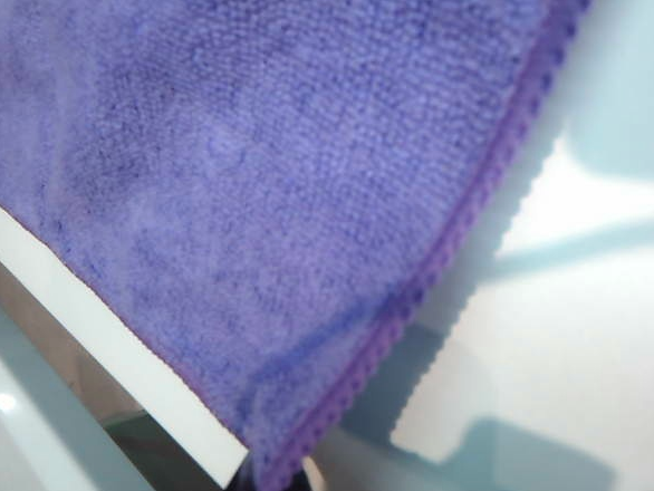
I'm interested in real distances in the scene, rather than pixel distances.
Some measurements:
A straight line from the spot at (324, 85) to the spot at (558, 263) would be 5.2 cm long.
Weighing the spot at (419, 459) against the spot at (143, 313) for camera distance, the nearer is the spot at (419, 459).
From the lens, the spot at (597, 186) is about 7.1 cm away.
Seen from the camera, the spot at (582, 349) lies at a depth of 7.5 cm.
